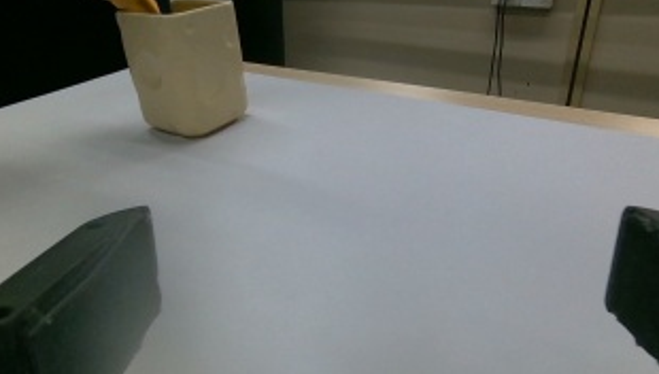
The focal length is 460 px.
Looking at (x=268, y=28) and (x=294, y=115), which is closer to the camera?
(x=294, y=115)

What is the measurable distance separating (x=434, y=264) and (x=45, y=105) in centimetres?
50.2

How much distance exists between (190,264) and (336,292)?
89 millimetres

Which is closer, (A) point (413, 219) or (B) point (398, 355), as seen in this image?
(B) point (398, 355)

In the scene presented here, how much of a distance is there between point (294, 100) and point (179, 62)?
0.468 feet

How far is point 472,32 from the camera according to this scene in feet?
4.76

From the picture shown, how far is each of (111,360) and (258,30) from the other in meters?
1.43

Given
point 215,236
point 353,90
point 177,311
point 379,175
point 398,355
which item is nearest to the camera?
point 398,355

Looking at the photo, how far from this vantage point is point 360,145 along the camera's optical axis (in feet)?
1.28

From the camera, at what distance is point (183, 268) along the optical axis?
0.26 metres

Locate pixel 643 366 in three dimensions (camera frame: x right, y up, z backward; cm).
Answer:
(13.1, -7.5, -18.8)

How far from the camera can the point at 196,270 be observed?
0.858ft

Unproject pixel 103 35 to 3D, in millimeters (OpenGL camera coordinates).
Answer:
(-459, 309, -946)

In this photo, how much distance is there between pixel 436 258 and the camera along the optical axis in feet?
0.85

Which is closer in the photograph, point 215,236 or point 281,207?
point 215,236

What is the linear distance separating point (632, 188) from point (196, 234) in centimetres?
29.1

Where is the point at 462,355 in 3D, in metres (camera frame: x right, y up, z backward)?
(0.058, -0.074, -0.199)

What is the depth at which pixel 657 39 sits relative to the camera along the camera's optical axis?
1.24 m

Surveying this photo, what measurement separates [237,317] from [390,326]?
0.246 feet

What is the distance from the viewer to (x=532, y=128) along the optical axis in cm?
40.2

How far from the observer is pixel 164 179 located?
0.36m

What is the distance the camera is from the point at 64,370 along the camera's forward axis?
6.1 cm

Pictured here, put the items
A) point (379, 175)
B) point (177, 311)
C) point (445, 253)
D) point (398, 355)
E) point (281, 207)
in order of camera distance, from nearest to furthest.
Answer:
1. point (398, 355)
2. point (177, 311)
3. point (445, 253)
4. point (281, 207)
5. point (379, 175)
